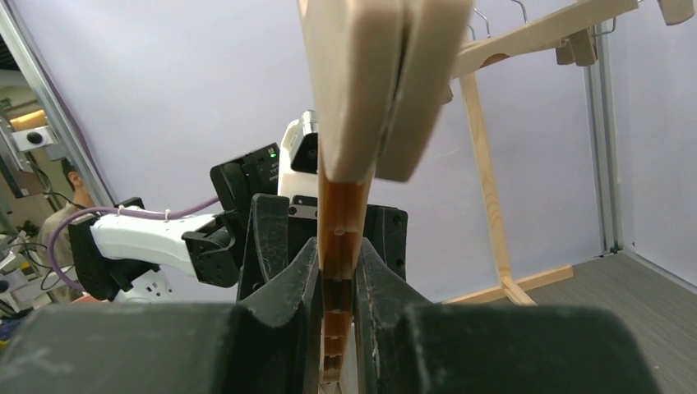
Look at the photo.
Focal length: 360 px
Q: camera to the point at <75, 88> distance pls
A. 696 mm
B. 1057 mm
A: A.
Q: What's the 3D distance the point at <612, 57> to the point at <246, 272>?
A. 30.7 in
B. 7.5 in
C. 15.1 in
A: A.
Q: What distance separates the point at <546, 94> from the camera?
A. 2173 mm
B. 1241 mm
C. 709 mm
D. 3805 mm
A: C.
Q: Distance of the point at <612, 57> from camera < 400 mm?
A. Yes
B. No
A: B.
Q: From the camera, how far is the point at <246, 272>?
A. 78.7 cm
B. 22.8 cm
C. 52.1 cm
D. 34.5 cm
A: B.
